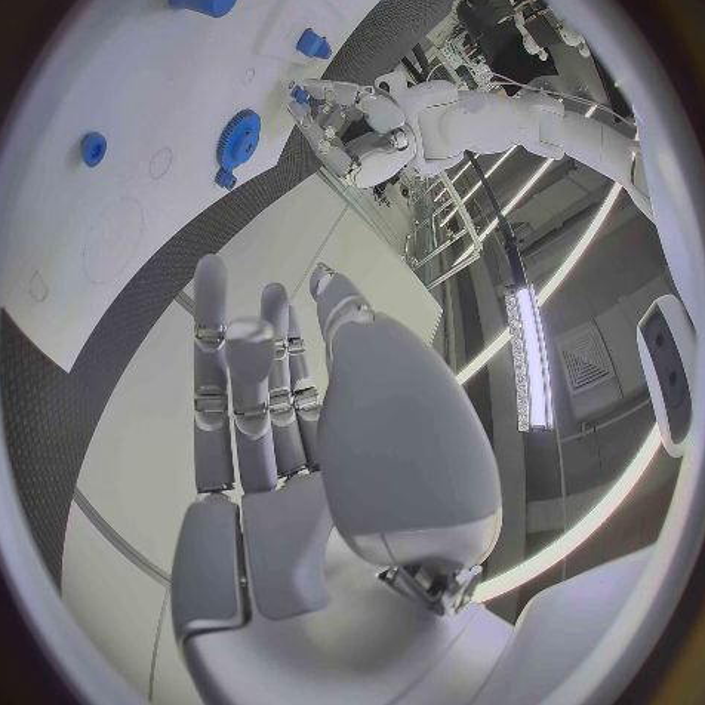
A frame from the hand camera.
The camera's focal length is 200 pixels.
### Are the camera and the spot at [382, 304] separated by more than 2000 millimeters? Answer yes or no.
no

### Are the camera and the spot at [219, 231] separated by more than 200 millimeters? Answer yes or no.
yes

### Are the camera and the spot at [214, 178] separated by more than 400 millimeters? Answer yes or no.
no

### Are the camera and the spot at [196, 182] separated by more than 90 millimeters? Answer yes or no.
yes

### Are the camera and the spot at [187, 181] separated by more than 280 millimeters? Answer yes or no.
no

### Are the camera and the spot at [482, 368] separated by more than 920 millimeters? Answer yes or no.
yes

